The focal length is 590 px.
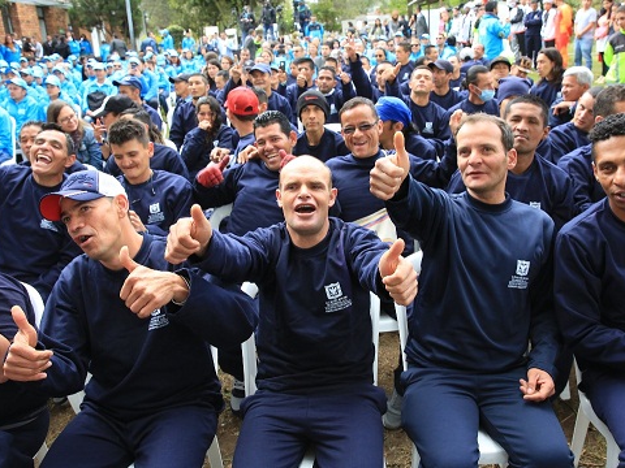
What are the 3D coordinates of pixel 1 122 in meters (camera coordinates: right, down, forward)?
(-4.34, -1.56, 8.40)

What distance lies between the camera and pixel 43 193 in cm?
397

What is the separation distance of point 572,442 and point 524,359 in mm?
538

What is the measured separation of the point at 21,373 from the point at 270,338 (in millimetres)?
966

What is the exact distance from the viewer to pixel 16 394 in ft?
7.87

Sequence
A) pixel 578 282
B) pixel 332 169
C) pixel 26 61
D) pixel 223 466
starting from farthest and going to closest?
pixel 26 61 → pixel 332 169 → pixel 223 466 → pixel 578 282

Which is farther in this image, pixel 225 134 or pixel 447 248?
pixel 225 134

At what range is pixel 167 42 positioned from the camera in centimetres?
2910

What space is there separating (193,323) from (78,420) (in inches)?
30.4

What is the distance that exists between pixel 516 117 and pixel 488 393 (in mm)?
1868

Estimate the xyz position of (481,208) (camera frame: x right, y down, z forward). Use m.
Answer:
(0.75, -0.11, 2.56)

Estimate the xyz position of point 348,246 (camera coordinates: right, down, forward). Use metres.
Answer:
(0.16, 0.05, 2.60)

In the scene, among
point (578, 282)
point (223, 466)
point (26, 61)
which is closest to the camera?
point (578, 282)

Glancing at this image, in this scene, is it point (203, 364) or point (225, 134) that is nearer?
point (203, 364)

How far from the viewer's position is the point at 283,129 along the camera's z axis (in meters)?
4.23

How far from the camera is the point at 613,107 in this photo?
3898 mm

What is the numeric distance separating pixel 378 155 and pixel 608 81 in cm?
643

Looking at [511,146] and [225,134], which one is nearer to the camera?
[511,146]

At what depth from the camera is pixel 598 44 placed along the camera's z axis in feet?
40.0

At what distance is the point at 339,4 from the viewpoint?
5778 centimetres

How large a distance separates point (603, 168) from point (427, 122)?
3982mm

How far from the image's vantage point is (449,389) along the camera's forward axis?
2.42 m

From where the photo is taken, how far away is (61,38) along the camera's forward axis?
91.2ft
